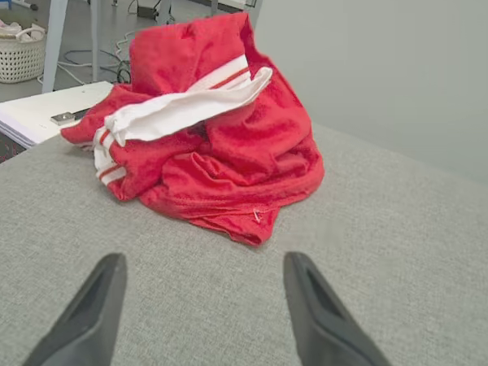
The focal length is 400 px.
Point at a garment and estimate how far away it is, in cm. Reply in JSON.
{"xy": [196, 132], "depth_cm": 30.1}
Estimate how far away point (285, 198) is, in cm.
31.0
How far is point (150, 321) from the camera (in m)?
0.220
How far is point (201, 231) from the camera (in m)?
0.277
